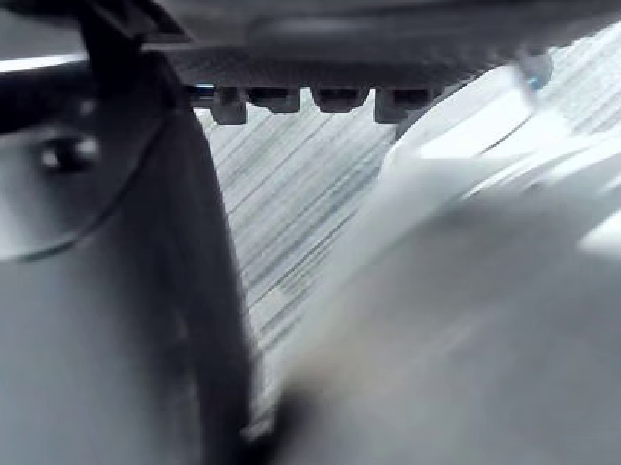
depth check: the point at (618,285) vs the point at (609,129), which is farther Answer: point at (609,129)
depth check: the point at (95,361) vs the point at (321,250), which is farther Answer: point at (321,250)
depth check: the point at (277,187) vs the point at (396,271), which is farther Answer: point at (277,187)
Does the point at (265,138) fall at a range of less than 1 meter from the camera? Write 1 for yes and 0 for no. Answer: 1
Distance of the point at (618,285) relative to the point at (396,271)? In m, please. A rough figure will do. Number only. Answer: 0.05
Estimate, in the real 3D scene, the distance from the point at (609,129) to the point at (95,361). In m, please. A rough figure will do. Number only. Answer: 0.63
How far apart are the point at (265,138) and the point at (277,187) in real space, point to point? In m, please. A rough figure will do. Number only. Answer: 0.07
